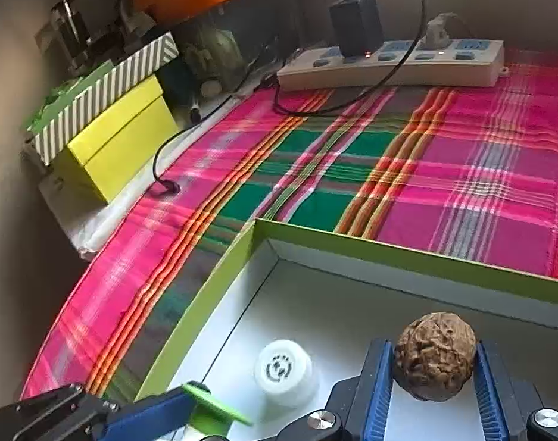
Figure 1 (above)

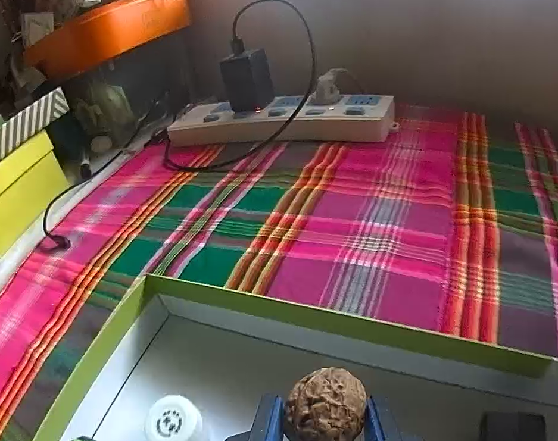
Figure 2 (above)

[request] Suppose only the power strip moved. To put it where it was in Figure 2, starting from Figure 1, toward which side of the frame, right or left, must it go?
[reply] Left.
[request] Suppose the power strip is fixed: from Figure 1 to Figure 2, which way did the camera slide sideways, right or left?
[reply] Right.
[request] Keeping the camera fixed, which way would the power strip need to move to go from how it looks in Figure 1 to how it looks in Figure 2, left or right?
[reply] Left.
